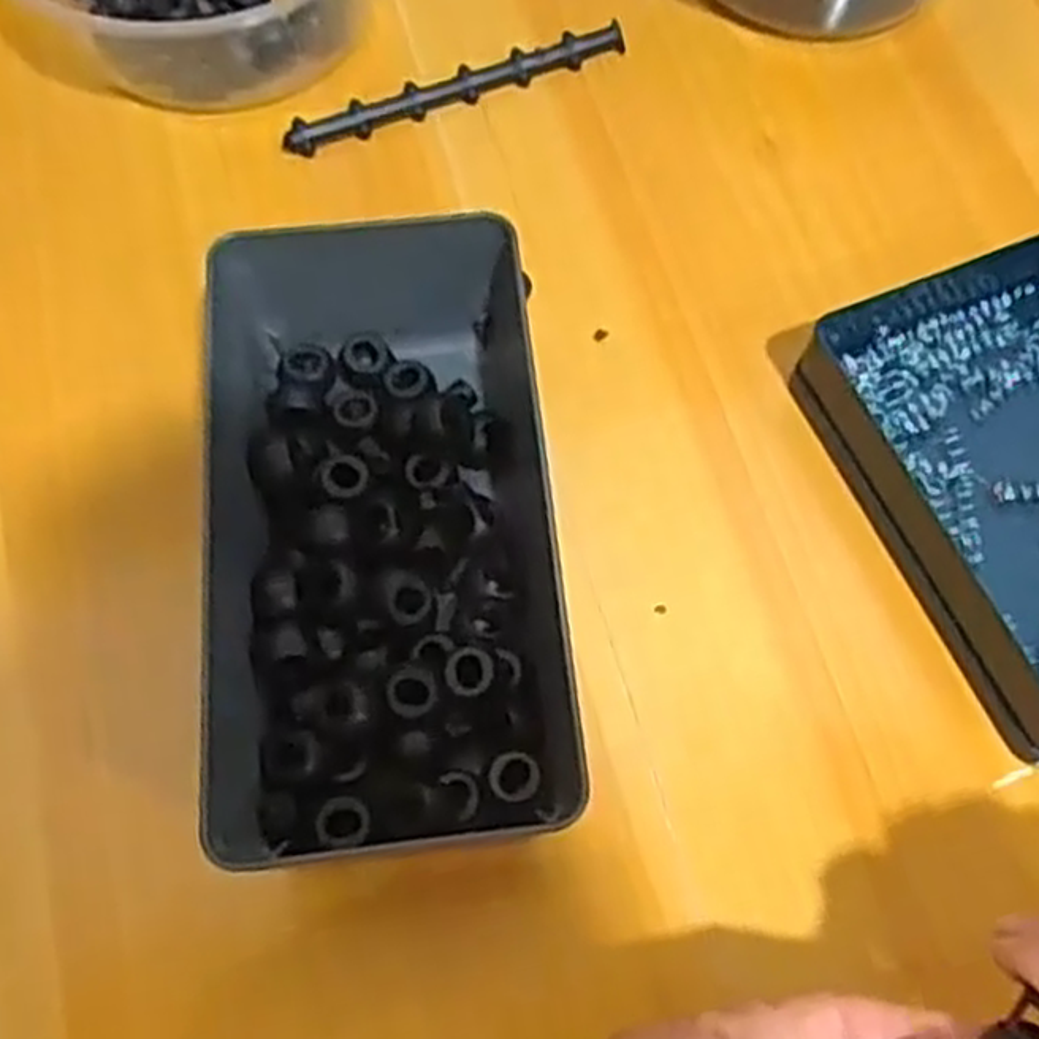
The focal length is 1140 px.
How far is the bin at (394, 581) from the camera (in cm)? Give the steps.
Endpoints: (328, 223), (407, 847)
Physical size ≈ 17.9 cm
Apparent size = √((407 − 328)² + (847 − 223)²) = 629 px
Depth = focal length × physical size / apparent size = 1140 × 17.9 / 629 = 32.4 cm
